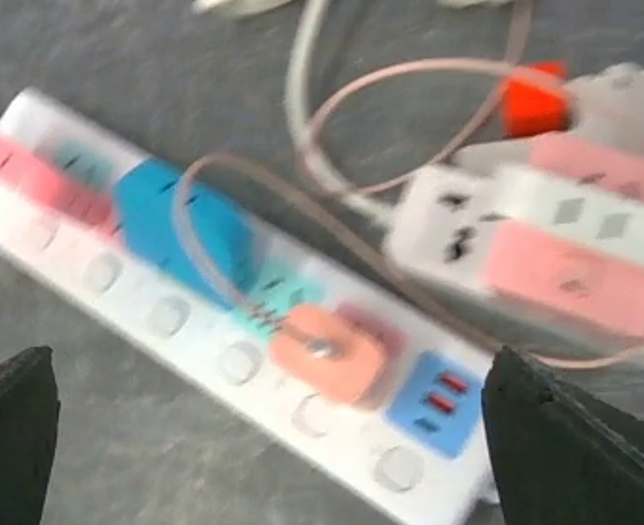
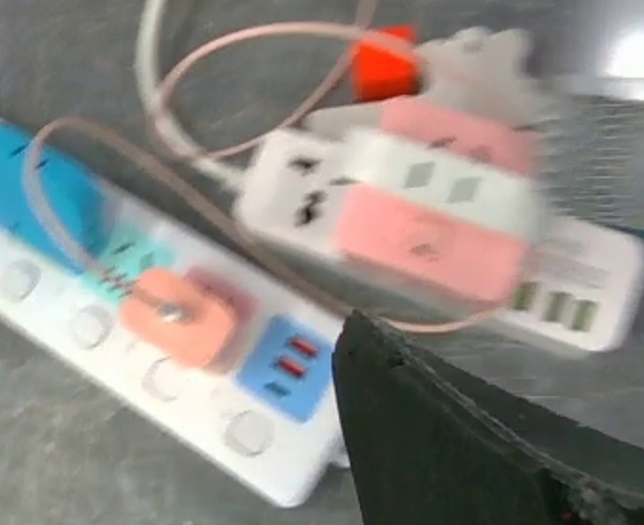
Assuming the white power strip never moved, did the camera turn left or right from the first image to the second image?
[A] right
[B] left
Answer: [A] right
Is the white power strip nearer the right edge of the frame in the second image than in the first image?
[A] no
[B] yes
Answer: [A] no
